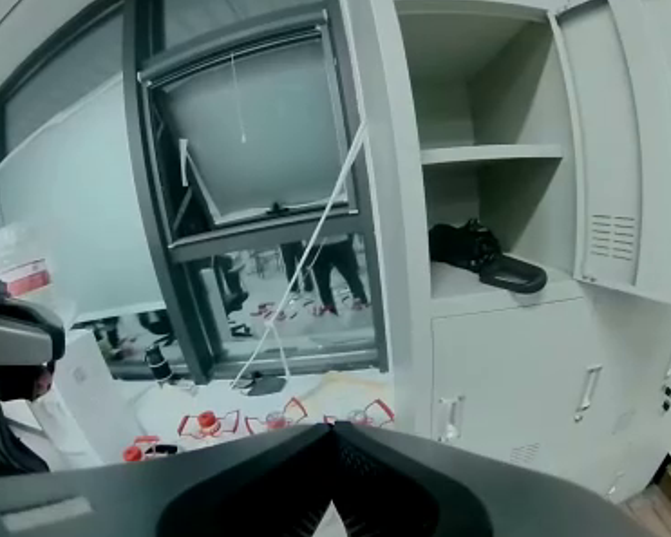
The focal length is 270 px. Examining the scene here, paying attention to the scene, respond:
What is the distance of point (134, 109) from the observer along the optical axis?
96.1cm

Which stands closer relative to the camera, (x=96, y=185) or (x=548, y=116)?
(x=548, y=116)

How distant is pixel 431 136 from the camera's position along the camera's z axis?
694 mm

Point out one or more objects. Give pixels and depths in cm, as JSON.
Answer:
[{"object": "umbrella", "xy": [485, 259], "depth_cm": 44.2}]

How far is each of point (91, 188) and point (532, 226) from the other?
5.947ft

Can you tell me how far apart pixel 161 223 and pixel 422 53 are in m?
1.142

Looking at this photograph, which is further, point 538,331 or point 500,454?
point 500,454

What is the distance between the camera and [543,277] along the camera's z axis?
32.1 cm

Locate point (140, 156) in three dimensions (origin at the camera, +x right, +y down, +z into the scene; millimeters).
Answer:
(-831, -495, 1001)

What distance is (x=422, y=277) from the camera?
361 mm

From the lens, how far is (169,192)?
3.711ft

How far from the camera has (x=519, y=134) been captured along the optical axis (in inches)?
18.37

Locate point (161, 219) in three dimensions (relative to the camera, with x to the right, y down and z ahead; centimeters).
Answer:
(-76.0, -22.6, 108.9)

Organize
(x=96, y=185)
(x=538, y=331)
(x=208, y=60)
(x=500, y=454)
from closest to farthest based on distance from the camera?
(x=538, y=331), (x=500, y=454), (x=208, y=60), (x=96, y=185)

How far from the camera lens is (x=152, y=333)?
4.504 feet

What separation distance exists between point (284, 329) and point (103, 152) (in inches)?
51.75

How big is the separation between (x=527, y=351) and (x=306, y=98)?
123.8 centimetres

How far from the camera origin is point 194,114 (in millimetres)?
1154
